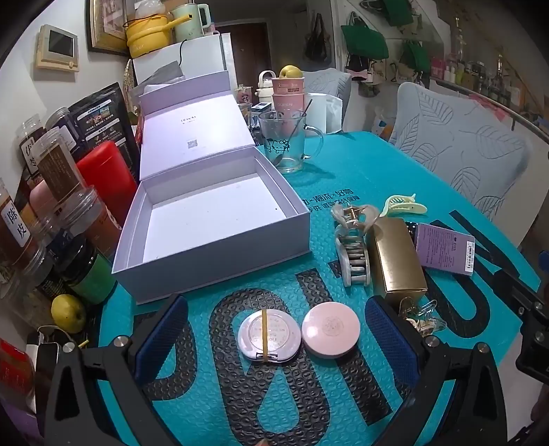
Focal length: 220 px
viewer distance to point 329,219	29 centimeters
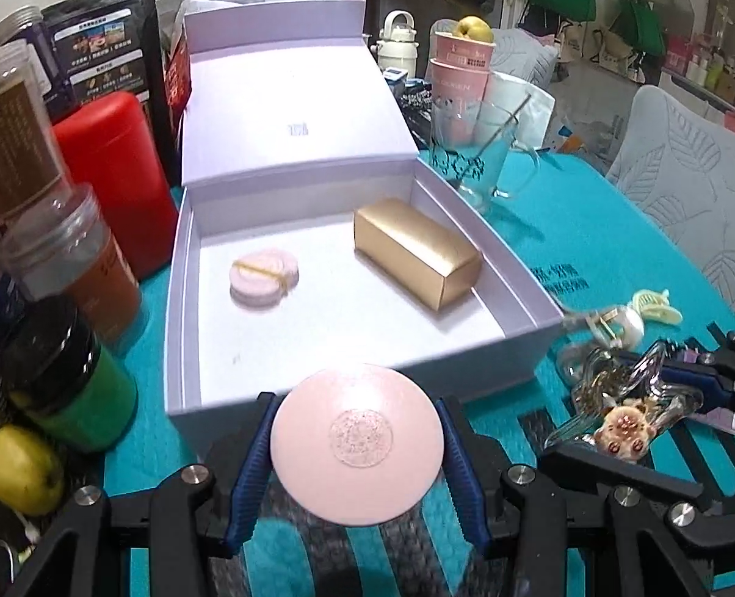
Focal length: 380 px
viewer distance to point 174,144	35 centimeters
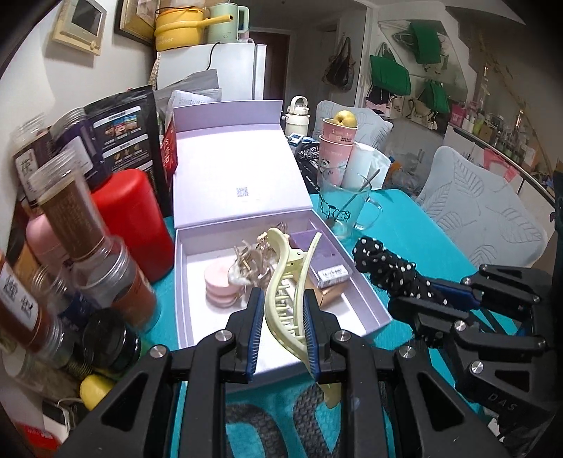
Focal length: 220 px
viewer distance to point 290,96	310 centimeters
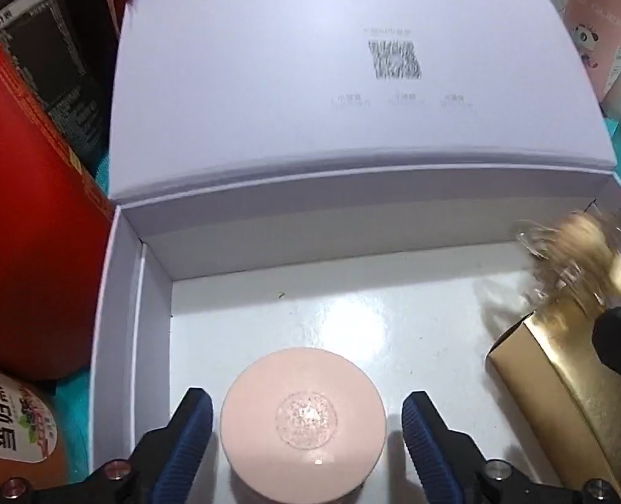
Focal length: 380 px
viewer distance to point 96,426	8 centimeters
